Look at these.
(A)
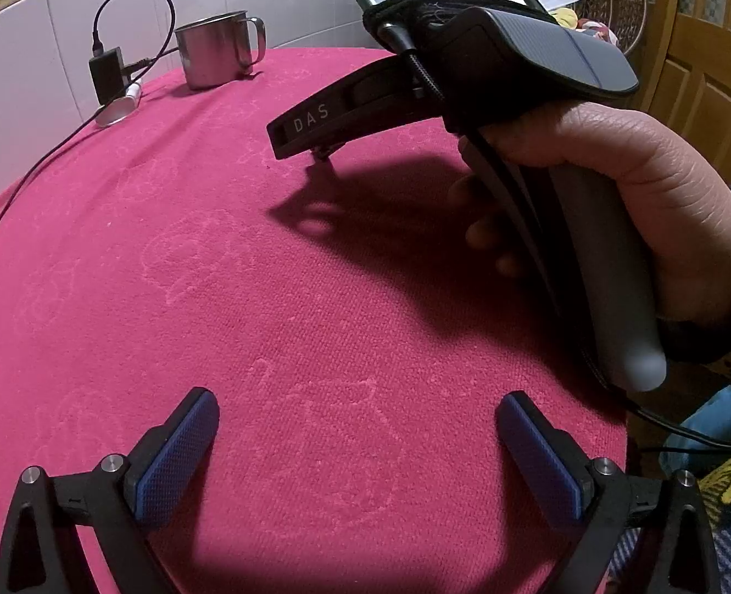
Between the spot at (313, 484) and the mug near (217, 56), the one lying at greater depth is the mug near (217, 56).
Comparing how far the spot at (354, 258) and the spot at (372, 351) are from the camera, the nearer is the spot at (372, 351).
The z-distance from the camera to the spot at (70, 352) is 11.6 centimetres.
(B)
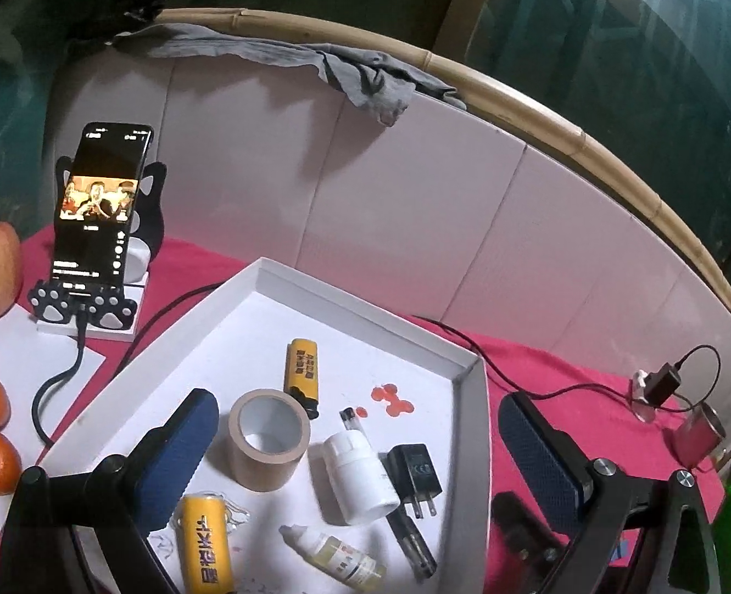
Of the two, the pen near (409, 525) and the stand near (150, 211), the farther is the stand.
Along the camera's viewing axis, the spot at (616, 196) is 37.3 centimetres out.
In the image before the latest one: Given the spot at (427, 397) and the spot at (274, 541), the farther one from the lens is the spot at (427, 397).
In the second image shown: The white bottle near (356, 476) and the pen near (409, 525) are 5.7 centimetres apart.
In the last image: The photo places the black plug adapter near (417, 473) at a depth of 21.2 centimetres.
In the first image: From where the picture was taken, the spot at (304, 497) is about 9.3 centimetres away.
